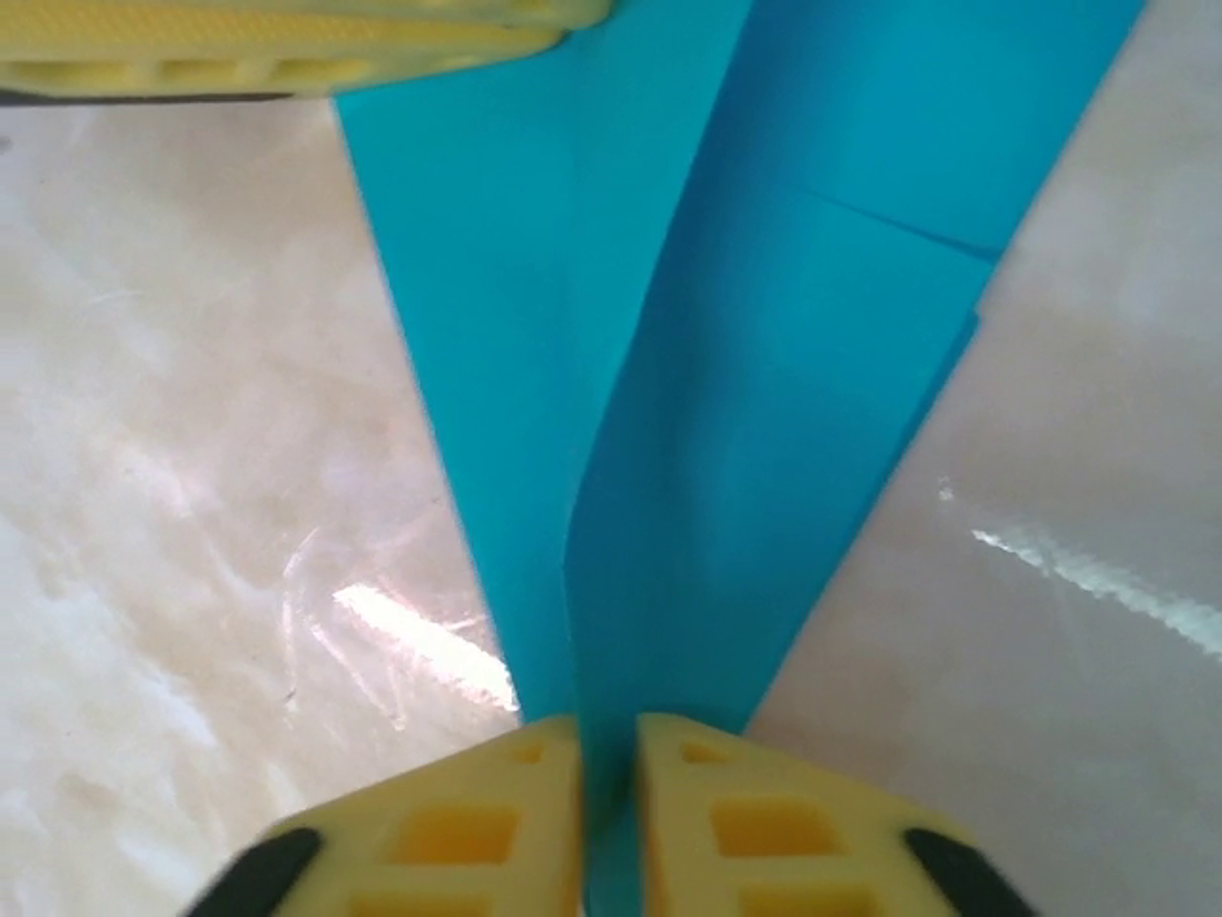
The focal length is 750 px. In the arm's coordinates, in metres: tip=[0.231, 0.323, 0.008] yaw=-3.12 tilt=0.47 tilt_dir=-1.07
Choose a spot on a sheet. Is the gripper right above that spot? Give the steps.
Sheet: at (764, 383)
Going straight down, the gripper lands at: (616, 750)
Offset right in the image: about 0.018 m
Offset up in the image: about 0.045 m
Image right, in the arm's axes = (cos(yaw), sin(yaw)) = (cos(-3.12), sin(-3.12)) = (-1.000, -0.022)
Image up, in the arm's axes = (-sin(yaw), cos(yaw)) = (0.022, -1.000)
Move = offset right * image right + offset up * image up = 0.018 * (-1.000, -0.022) + 0.045 * (0.022, -1.000) = (-0.017, -0.045) m
New position = tip + move = (0.231, 0.323) + (-0.017, -0.045) = (0.214, 0.278) m
Length of the move = sqrt((-0.017)^2 + (-0.045)^2) = 0.048 m
Lined up (within 0.02 m)? 0.048 >= 0.02, so no
